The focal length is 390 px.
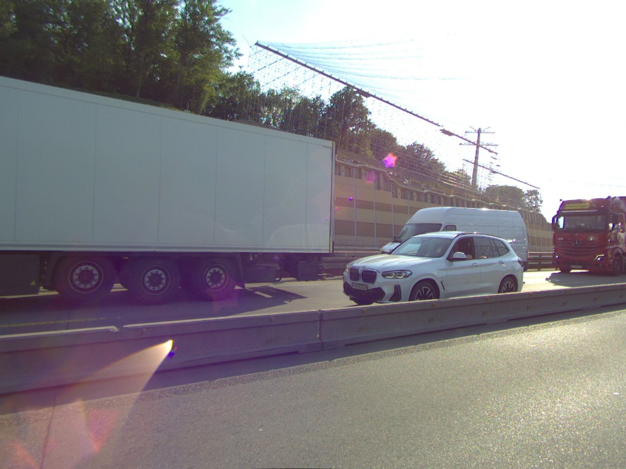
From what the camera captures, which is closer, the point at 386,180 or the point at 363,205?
the point at 363,205

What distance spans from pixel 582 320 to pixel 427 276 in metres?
3.11

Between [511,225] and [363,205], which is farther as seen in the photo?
[363,205]

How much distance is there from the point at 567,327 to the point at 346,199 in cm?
6071

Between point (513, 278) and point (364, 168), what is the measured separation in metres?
64.6

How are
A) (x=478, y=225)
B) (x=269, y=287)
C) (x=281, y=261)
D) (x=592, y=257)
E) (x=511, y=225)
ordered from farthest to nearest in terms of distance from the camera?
(x=592, y=257) > (x=511, y=225) > (x=478, y=225) > (x=281, y=261) > (x=269, y=287)

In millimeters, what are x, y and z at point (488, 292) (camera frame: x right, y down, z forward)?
(3300, 1049, 7382)

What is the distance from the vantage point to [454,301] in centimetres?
674

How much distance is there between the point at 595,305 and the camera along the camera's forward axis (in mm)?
9667

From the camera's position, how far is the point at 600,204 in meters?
19.6

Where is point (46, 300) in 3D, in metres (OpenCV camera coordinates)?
(-5.21, 1.24, 7.32)

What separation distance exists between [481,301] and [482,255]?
1.60 metres

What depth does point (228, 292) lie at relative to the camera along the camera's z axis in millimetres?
9084

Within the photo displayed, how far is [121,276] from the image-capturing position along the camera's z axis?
31.0ft

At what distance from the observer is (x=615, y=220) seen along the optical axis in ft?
66.1

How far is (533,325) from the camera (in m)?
7.00

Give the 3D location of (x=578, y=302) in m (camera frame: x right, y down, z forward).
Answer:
(6.24, 1.54, 9.30)

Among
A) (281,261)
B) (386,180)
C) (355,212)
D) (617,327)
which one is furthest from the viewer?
(386,180)

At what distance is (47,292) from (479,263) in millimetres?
9645

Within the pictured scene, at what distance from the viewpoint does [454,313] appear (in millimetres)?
6876

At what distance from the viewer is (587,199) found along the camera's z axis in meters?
20.1

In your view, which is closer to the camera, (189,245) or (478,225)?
(189,245)

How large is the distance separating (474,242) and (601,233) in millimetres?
14914
